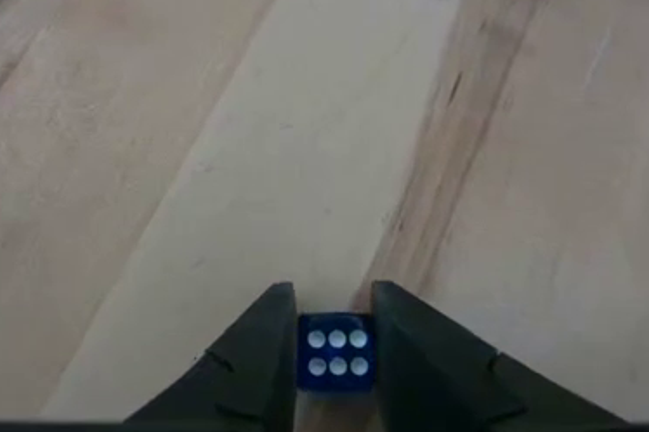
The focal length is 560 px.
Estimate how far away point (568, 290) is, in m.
0.113
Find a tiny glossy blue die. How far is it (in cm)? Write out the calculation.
Location: (335, 349)
Edges: (336, 313), (336, 392)
Apparent size = 392 - 313 = 79 px
Real size ~ 1.4 cm
Depth = focal length * real size / apparent size = 560 * 1.4 / 79 = 9.9 cm
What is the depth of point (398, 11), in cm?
12.6
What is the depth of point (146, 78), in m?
0.122
